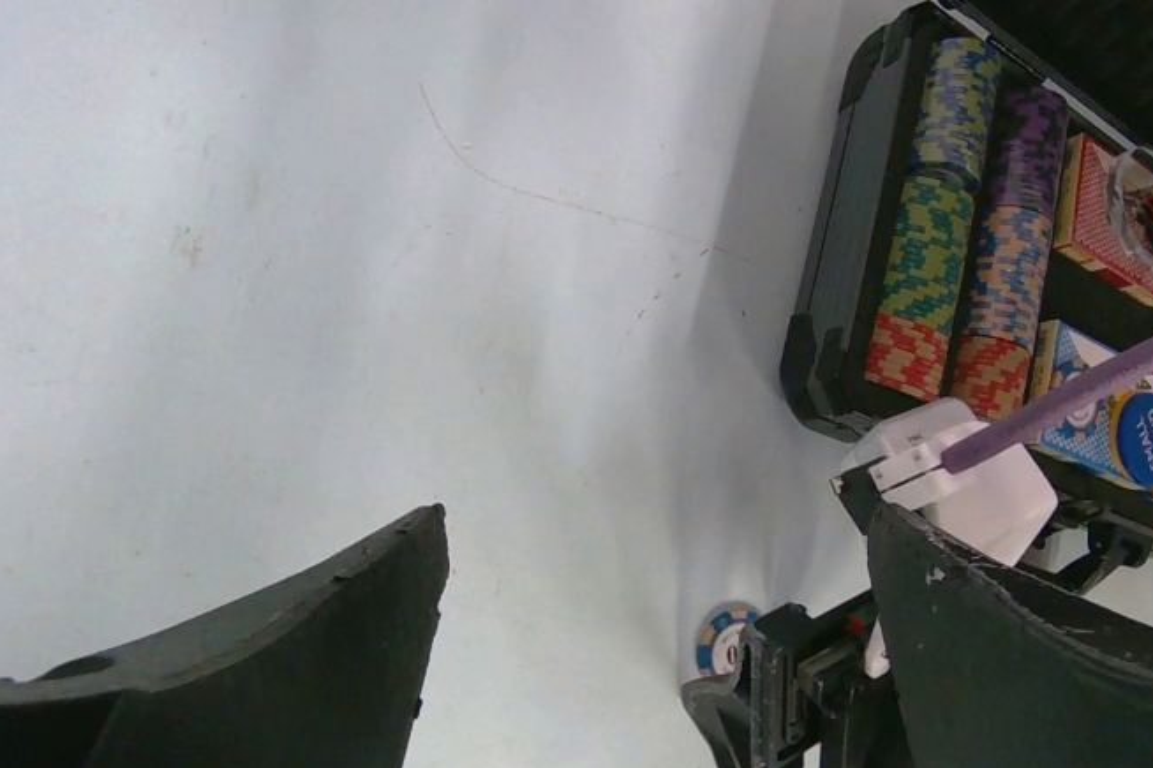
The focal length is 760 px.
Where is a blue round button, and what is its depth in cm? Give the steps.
Location: (1143, 413)
Edges: (1146, 393), (1146, 487)
Span in pixels = 487 - 393 = 94 px
Actual span ≈ 4.9 cm
Distance from the camera = focal length · actual span / span in pixels = 760 · 4.9 / 94 = 39.6 cm
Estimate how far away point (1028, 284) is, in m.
0.357
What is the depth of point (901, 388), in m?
0.323
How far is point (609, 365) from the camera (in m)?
0.330
